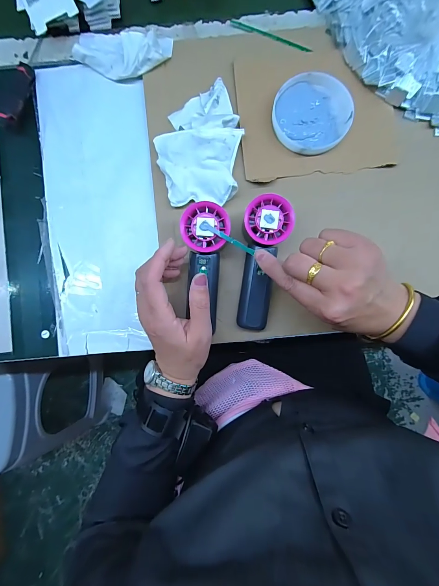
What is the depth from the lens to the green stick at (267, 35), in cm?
38.3
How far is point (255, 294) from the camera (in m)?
0.316
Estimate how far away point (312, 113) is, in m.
0.360
